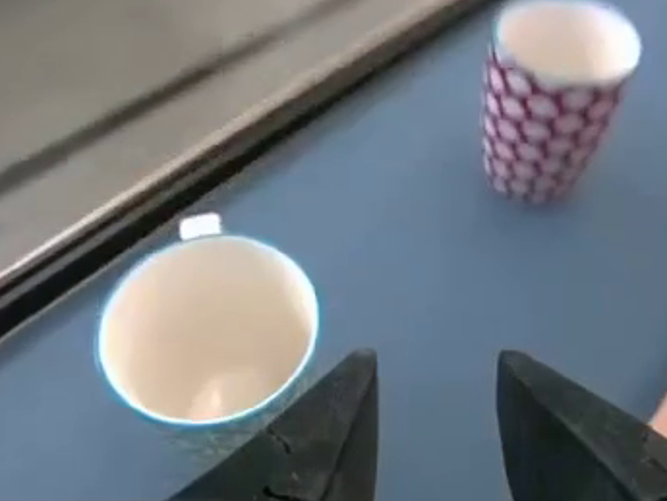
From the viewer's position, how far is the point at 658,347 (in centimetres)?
32.7

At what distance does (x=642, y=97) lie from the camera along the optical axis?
1.476ft

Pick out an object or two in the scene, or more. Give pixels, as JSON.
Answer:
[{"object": "white mug", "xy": [209, 329]}]

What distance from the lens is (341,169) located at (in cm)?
41.4

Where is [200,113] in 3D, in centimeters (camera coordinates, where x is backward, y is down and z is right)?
(-164.4, -35.1, -33.8)

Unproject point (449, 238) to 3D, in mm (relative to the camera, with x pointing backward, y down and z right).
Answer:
(-377, -7, 71)

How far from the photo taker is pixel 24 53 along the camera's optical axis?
5.972 feet

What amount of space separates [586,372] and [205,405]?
196mm

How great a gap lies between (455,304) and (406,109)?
0.167 m

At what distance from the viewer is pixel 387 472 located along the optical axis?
0.965ft

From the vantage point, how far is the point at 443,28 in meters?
0.504

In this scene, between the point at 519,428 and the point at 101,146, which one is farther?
the point at 101,146

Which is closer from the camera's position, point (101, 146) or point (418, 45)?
point (418, 45)

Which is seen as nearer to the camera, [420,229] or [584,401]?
[584,401]

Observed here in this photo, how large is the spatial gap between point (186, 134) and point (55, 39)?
1.908 feet

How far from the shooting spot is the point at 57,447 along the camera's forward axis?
1.014 feet

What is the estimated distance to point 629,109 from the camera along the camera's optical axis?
443 mm

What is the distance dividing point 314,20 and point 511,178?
1.611 meters
